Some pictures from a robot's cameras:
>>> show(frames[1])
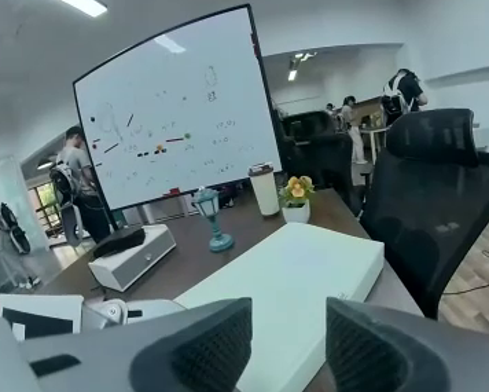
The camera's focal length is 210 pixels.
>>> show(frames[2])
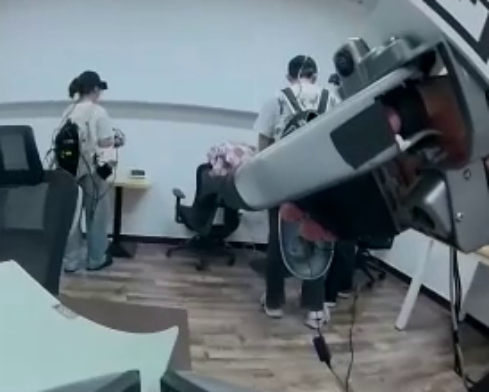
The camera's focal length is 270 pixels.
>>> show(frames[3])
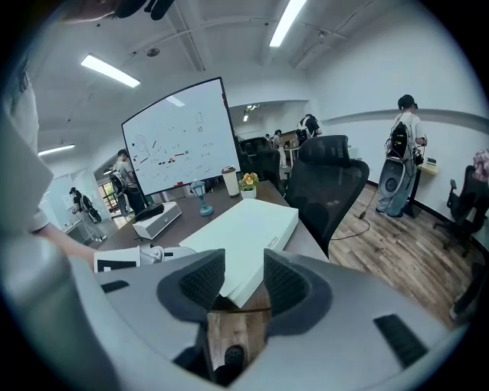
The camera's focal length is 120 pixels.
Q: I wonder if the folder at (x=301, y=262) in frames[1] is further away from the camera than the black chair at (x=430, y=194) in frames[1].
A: No.
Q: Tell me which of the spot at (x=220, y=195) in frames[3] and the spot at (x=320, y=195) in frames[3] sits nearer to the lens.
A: I'd say the spot at (x=320, y=195) in frames[3].
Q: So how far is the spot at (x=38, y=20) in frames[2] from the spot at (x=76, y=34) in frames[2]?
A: Looks like 0.457 meters.
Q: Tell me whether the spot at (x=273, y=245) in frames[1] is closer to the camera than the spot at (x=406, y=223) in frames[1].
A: Yes.
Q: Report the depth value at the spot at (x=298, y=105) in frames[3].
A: I'd estimate 2.966 meters.
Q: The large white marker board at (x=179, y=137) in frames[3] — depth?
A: 0.922 meters, roughly.
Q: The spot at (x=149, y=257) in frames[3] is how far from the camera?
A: Around 0.129 meters.
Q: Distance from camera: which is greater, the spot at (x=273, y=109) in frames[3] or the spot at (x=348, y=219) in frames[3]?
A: The spot at (x=273, y=109) in frames[3] sits farther back.
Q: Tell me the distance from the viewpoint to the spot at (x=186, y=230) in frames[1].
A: Approximately 0.855 meters.
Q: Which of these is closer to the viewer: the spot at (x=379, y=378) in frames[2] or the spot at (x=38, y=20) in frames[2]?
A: Going with the spot at (x=379, y=378) in frames[2].
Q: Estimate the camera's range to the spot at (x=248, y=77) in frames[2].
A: Maybe 2.814 meters.
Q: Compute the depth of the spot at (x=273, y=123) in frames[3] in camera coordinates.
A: I'd say 3.840 meters.
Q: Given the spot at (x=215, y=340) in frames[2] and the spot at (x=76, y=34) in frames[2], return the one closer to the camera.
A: The spot at (x=215, y=340) in frames[2], I think.
